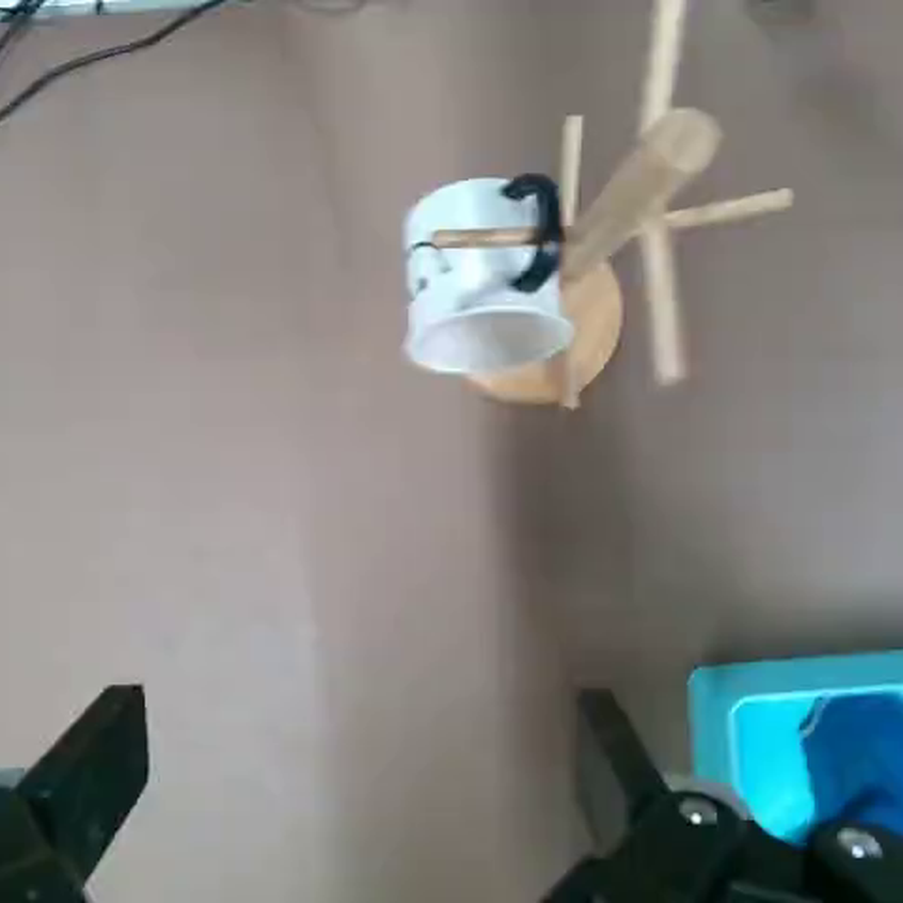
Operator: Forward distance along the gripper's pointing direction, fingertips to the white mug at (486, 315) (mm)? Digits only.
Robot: 259
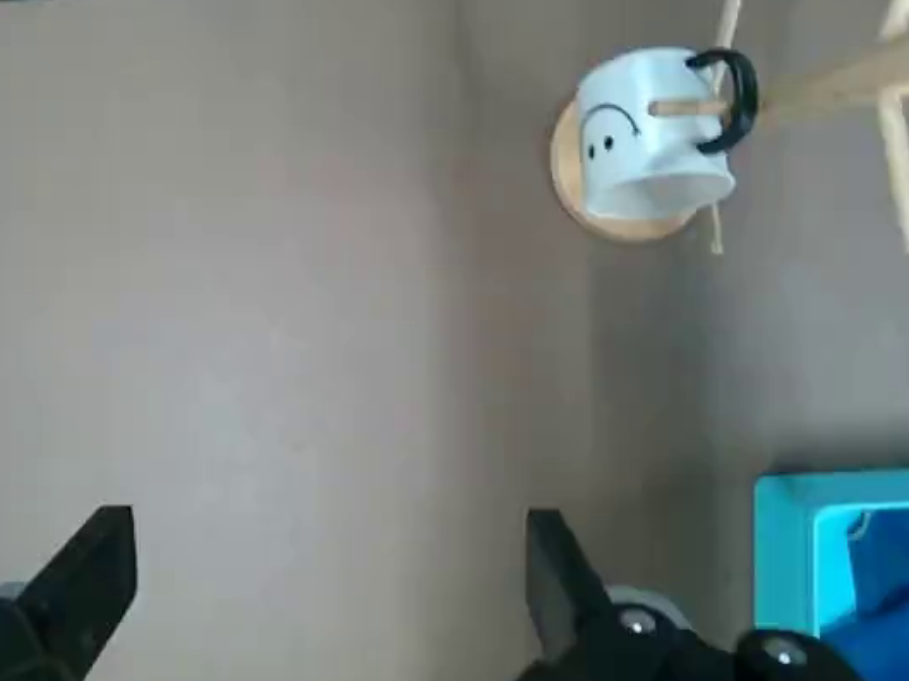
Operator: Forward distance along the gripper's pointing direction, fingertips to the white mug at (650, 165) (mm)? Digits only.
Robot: 266
